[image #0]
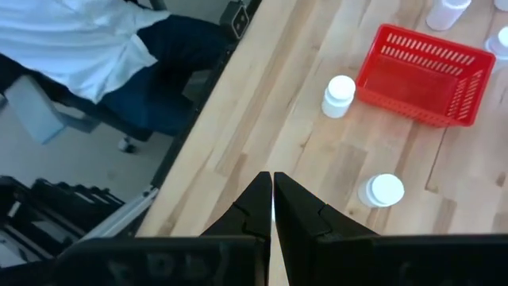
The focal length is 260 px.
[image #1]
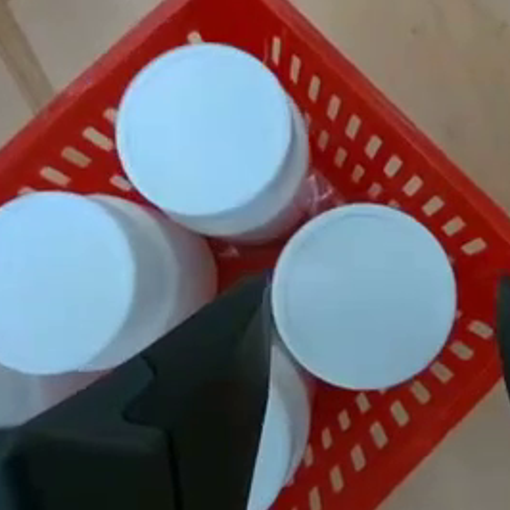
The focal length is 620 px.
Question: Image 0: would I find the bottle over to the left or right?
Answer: right

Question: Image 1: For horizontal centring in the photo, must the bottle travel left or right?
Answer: left

